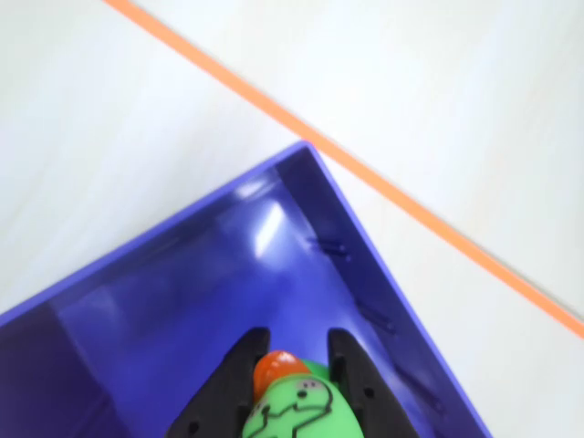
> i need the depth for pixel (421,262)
20.5 cm
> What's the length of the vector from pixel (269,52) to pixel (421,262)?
17.1 cm
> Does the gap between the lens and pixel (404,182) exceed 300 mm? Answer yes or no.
No
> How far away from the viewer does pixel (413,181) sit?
21.2 cm
